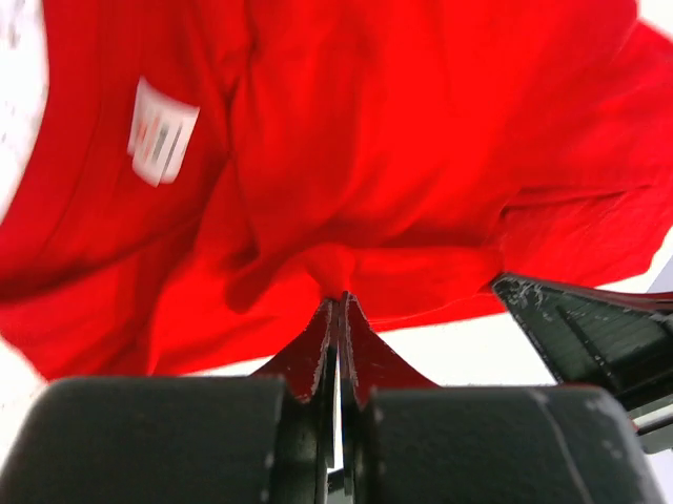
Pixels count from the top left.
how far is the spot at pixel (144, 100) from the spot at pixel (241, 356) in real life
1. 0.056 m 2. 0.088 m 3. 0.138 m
3
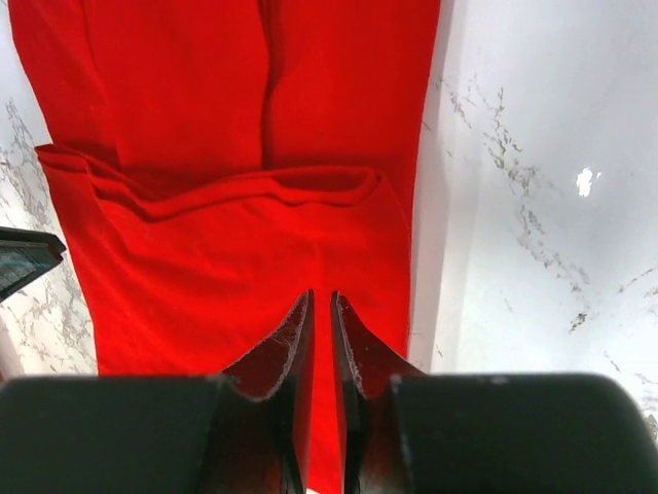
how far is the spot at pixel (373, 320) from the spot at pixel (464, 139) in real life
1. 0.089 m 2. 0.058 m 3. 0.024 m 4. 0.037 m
1
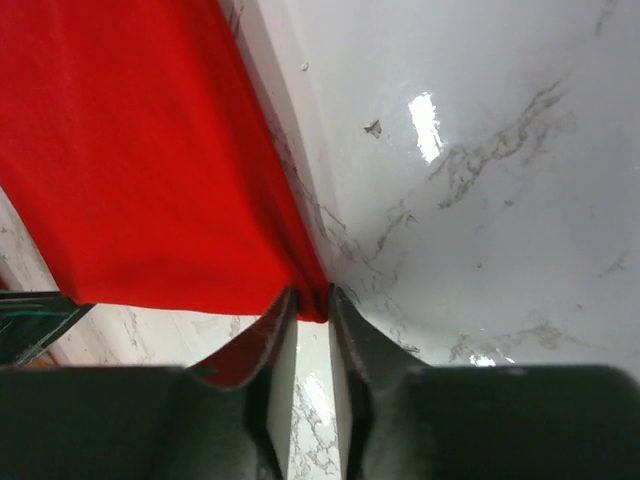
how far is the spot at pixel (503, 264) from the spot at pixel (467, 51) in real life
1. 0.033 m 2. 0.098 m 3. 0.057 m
3
